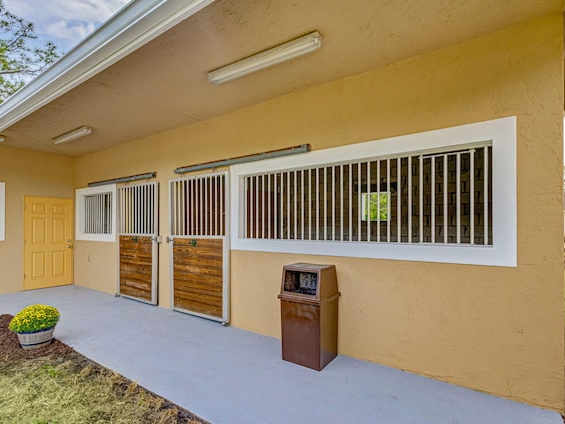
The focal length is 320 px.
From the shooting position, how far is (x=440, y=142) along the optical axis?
9.08ft

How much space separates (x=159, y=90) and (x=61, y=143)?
3328 mm

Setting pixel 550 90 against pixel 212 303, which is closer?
pixel 550 90

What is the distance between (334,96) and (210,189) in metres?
2.18

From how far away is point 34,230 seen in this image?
6.19m

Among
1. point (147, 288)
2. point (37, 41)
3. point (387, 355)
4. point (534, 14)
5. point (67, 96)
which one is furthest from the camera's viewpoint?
point (37, 41)

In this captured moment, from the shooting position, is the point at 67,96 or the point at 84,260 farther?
the point at 84,260

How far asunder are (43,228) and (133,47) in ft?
18.3

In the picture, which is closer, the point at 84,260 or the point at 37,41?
the point at 84,260

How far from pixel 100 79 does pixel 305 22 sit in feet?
7.24

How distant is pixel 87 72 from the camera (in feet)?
9.70

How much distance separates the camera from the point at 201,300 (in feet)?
14.5

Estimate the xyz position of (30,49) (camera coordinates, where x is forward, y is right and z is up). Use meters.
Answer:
(8.82, -7.24, 4.67)

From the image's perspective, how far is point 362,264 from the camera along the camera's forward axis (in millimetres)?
3148

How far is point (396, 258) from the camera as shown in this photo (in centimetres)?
297

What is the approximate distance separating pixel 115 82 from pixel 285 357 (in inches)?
129

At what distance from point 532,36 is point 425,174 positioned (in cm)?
190

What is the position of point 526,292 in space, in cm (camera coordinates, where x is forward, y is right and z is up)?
(243, 180, -60)

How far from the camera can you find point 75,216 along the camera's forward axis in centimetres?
674

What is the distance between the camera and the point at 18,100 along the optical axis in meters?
3.80

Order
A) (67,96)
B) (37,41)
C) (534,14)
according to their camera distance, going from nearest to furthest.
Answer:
(534,14) < (67,96) < (37,41)

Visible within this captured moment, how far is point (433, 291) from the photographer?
2.78 metres

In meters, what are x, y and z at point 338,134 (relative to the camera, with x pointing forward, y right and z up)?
(3.32, 0.57, 0.80)
